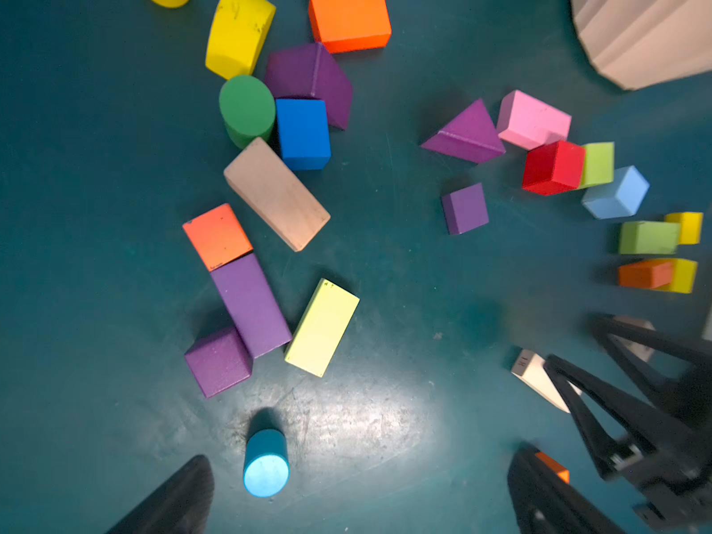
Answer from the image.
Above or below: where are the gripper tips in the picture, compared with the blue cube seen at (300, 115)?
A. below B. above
A

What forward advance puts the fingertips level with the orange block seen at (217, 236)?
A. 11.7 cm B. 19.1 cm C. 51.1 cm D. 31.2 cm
A

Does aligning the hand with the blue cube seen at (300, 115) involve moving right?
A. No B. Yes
A

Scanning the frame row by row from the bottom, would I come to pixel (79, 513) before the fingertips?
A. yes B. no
A

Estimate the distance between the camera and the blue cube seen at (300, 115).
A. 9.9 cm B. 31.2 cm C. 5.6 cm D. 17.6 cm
D

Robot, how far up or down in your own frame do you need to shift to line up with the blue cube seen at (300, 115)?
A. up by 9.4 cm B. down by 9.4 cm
A

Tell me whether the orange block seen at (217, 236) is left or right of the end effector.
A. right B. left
B

